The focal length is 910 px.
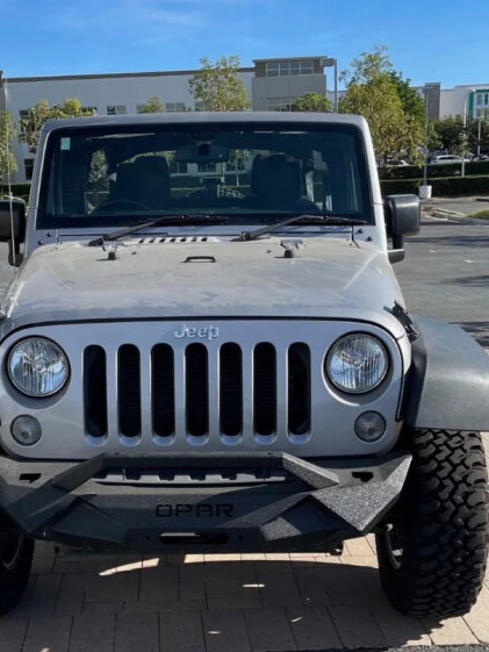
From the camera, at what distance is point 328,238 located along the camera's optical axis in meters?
4.16

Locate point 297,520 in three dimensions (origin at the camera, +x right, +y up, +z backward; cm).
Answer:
(17, -61, -283)

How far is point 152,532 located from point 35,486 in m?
0.43

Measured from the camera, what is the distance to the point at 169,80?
71070 millimetres

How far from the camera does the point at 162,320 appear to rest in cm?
303

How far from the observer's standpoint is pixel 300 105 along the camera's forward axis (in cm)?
6175

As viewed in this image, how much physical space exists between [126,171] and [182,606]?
2.08 meters

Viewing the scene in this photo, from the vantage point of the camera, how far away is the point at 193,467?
2.94 metres

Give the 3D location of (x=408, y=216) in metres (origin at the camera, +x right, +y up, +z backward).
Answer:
(0.79, 0.52, -4.47)

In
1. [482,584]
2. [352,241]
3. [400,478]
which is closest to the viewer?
[400,478]

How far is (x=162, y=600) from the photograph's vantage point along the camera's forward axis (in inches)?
150

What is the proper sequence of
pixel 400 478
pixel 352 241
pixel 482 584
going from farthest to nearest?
pixel 352 241, pixel 482 584, pixel 400 478

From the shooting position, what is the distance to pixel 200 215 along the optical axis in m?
4.31

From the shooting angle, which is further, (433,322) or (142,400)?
(433,322)

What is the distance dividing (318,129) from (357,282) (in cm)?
143

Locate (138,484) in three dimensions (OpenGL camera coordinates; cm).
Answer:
(-34, -51, -291)

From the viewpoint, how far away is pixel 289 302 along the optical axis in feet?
10.2

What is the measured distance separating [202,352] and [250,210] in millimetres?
1496

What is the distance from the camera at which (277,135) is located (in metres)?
4.54

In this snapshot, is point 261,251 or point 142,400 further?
point 261,251

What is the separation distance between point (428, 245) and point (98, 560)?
61.0 feet

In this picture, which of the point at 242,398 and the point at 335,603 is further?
the point at 335,603

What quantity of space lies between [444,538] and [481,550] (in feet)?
0.50
